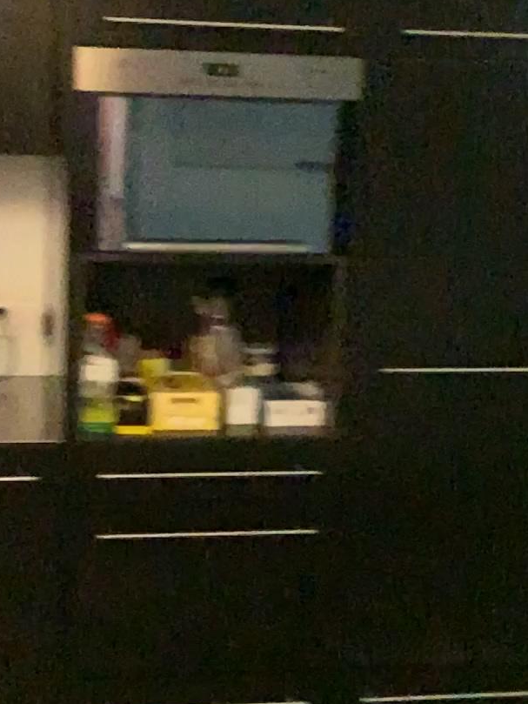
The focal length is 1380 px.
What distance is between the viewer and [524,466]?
2955mm

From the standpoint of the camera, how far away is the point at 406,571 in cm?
294

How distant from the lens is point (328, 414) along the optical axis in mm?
2840

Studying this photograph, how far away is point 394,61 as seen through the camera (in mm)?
2713

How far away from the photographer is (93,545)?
2.77 meters

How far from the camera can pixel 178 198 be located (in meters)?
2.67

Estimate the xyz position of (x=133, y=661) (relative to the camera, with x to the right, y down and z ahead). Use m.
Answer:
(-0.27, 0.64, 2.84)

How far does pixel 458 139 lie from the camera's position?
278 cm

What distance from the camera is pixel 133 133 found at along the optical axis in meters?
2.64

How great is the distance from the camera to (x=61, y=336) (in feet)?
8.92
